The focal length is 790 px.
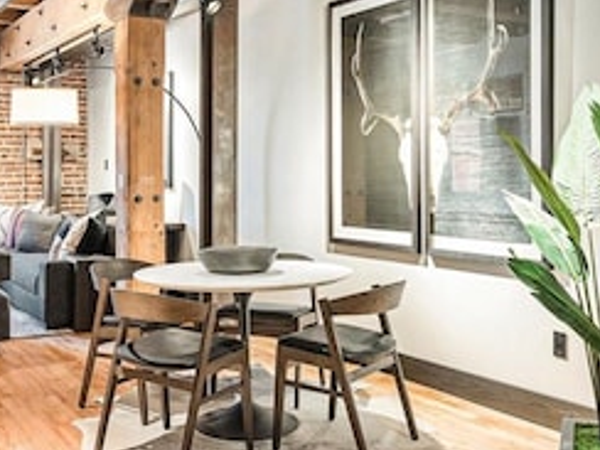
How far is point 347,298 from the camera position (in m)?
3.00

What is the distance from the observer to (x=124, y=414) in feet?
12.4

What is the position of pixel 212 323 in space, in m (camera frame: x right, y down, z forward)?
(-0.33, 0.36, 2.96)

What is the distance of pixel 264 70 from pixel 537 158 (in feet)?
8.11

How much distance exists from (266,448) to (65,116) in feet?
16.1

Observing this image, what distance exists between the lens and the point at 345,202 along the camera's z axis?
4.75m

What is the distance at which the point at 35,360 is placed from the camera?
484 cm

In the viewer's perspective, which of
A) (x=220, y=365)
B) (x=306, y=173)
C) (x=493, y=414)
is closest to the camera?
(x=220, y=365)

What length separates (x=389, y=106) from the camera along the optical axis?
440cm

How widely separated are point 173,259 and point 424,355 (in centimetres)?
218

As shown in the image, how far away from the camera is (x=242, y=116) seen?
5826 mm

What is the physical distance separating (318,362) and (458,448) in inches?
28.5

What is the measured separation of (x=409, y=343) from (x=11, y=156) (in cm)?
582

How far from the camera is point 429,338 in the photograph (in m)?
4.27

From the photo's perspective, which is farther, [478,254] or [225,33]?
[225,33]

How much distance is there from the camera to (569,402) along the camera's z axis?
3.51 m

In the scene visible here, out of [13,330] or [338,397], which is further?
[13,330]

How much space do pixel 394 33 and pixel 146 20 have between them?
1.64 metres

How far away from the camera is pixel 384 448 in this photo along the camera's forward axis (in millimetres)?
3314

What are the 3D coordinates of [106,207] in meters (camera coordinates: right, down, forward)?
(-1.67, -0.16, 6.68)

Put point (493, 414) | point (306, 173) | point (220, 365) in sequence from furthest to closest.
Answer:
point (306, 173), point (493, 414), point (220, 365)

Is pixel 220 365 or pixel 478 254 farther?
pixel 478 254

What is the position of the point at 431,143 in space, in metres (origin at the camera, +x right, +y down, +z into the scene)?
(0.68, -0.43, 4.12)
